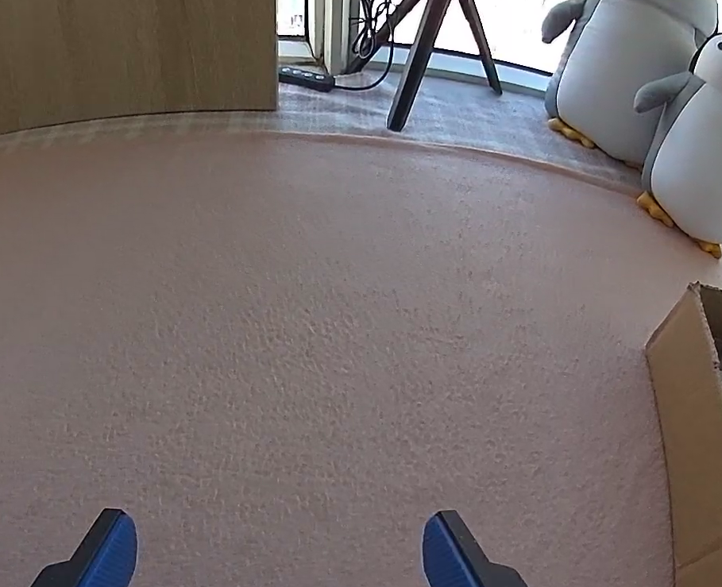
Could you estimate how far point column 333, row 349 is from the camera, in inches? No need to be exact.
10 in.
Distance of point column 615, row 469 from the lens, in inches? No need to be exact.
That's 9 in.
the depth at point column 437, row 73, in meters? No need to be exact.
Maybe 0.55 m.
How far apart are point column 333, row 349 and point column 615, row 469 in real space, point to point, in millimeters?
I'd say 173 mm.
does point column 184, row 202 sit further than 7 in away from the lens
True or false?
True.
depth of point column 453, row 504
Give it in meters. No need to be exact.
0.21 m, roughly.
